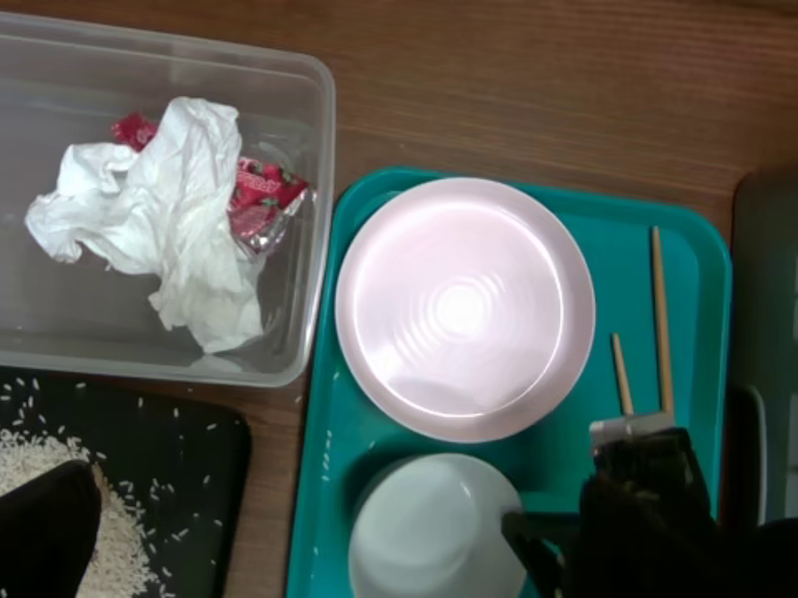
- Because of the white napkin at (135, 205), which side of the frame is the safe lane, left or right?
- right
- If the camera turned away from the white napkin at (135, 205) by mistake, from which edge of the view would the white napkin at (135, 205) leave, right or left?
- left
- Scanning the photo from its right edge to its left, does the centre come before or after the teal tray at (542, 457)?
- after
